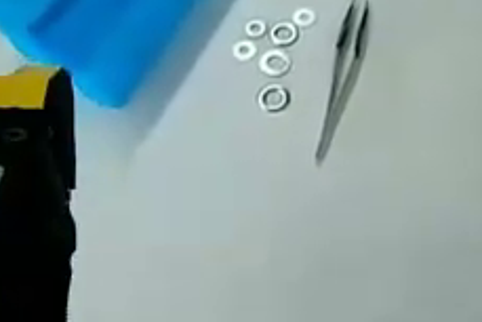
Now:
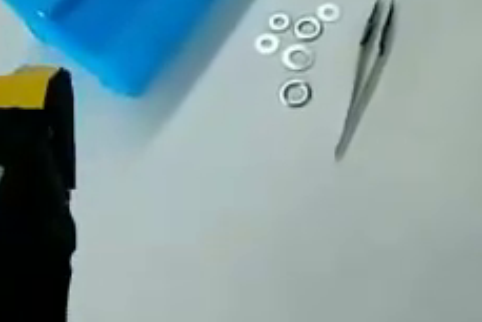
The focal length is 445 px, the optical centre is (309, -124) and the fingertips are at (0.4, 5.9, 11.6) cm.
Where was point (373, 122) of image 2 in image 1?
[352, 126]
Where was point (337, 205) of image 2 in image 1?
[323, 208]
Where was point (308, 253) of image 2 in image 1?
[296, 255]
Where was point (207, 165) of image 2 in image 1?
[192, 171]
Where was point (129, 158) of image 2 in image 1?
[117, 167]
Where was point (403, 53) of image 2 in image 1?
[379, 56]
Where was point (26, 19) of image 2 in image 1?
[8, 34]
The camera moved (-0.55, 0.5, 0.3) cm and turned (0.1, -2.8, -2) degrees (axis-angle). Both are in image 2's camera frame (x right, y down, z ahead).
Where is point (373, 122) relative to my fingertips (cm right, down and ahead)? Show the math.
Match in image 1: (352, 126)
Lens distortion: too large to triangulate
Depth ≈ 22.1 cm
Right of the camera ≈ 3.6 cm
Down from the camera ≈ 13.9 cm
Offset = (right, down, depth) - fingertips = (3.6, 13.9, 22.1) - (0.4, 5.9, 11.6) = (3.2, 8.0, 10.5) cm
Between the fingers? no
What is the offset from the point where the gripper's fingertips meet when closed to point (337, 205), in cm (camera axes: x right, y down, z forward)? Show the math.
Match in image 1: (323, 208)
Lens distortion: too large to triangulate
Depth ≈ 18.0 cm
Right of the camera ≈ 1.4 cm
Down from the camera ≈ 16.7 cm
Offset = (right, down, depth) - fingertips = (1.4, 16.7, 18.0) - (0.4, 5.9, 11.6) = (1.0, 10.8, 6.4) cm
Between the fingers? no
